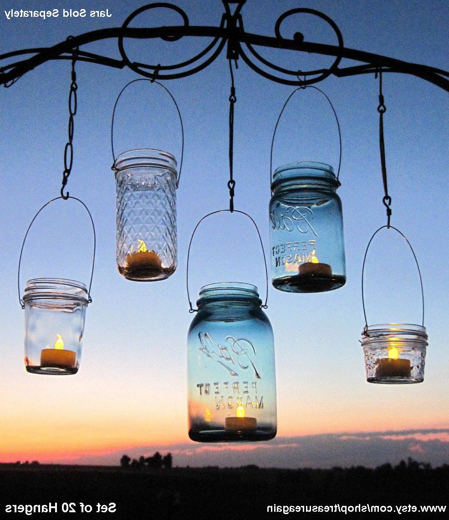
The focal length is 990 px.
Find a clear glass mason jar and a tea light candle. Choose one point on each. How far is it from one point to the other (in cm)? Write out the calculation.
Clear glass mason jar: at (231, 366), depth ≈ 101.2 cm
Tea light candle: at (58, 356), depth ≈ 105.8 cm
Offset in the image plane ≈ 18.5 cm
Depth offset = 105.8 - 101.2 = 4.6 cm
Total distance = sqrt(offset in the image plane^2 + depth offset^2) = sqrt(18.5^2 + 4.6^2) = 19.1 cm
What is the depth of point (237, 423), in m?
0.97
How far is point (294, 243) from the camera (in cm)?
108.1
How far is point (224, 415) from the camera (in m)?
0.98
